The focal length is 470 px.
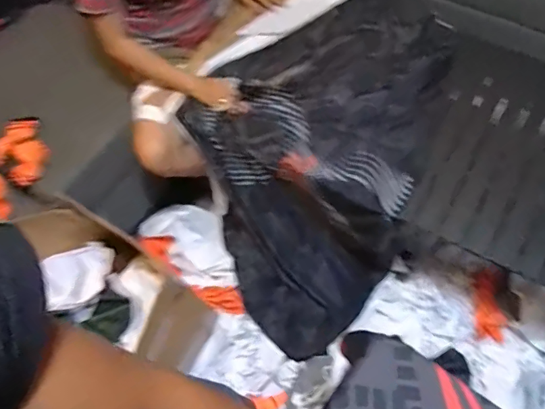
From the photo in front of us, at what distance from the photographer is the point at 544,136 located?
110.2 centimetres

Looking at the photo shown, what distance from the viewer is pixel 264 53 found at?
1351 mm

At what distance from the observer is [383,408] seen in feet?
1.92

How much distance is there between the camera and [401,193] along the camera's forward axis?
1.08 metres

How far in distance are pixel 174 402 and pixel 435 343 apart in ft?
3.57

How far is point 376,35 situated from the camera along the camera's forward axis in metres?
1.31

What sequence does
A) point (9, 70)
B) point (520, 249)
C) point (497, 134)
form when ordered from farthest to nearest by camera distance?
point (9, 70), point (497, 134), point (520, 249)

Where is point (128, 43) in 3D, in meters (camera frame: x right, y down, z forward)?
(-0.344, -0.389, 1.234)

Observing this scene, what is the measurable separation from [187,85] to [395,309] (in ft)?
2.79

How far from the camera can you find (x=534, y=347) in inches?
47.31

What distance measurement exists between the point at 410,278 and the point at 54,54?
1.28m

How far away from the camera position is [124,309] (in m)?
1.17

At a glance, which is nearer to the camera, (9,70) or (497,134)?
(497,134)

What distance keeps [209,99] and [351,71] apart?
374 millimetres

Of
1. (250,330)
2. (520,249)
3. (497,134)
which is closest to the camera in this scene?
(520,249)

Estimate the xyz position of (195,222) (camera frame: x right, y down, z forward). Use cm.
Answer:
(-23.7, 6.4, 153.5)

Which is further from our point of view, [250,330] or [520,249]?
[250,330]

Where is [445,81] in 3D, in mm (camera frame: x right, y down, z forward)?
(450, -315, 1199)

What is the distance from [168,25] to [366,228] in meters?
0.79

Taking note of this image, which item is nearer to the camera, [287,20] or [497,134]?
[497,134]

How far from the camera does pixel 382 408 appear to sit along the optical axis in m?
0.59

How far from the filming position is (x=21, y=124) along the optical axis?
138.5 centimetres

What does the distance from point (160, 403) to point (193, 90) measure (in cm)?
105.6
